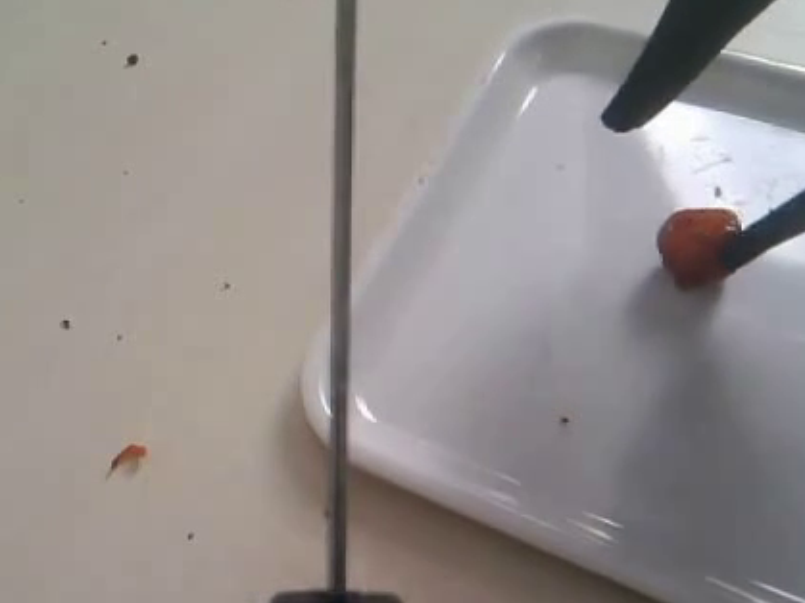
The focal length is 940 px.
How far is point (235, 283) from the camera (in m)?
0.311
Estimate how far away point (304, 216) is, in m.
0.322
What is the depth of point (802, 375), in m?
0.271
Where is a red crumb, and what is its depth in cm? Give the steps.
Location: (692, 241)
Endpoints: (699, 210), (699, 285)
Span in pixels = 285 - 210 = 75 px
Actual span: about 2.2 cm
Depth = focal length * actual span / span in pixels = 940 * 2.2 / 75 = 27.6 cm
